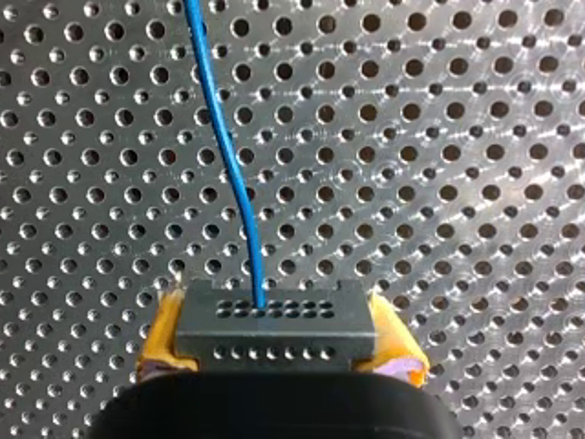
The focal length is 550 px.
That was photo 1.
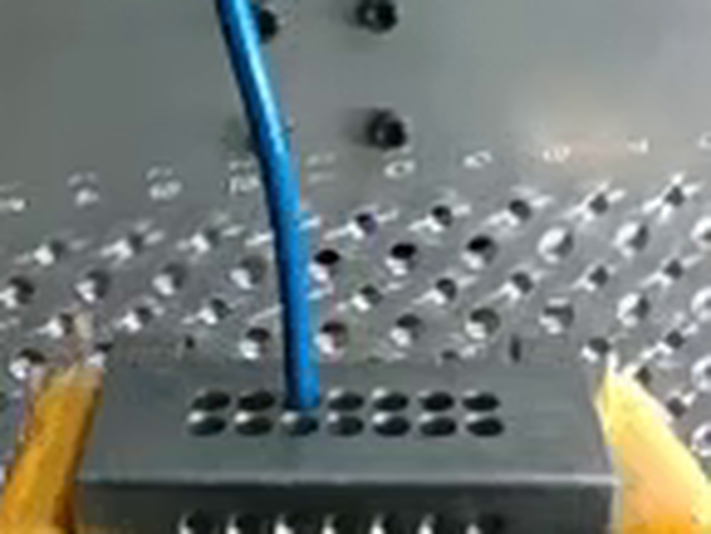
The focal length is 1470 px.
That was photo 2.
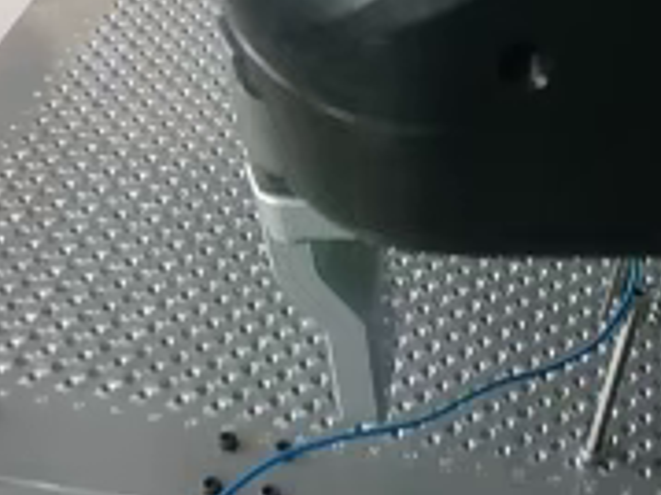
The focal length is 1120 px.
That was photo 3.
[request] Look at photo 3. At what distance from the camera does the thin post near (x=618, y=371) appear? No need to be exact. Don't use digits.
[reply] five hundred sixty millimetres
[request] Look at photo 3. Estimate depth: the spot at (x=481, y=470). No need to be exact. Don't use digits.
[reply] five hundred ninety-seven millimetres
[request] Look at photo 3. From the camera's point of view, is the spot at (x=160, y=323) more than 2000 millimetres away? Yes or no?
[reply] no
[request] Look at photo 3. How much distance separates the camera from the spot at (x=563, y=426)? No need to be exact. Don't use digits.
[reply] six hundred twenty-one millimetres
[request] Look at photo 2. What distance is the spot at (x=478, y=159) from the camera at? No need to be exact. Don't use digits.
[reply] three hundred seventy-six millimetres
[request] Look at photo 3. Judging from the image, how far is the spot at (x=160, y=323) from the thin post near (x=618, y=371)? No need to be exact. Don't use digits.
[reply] two hundred seventy-one millimetres
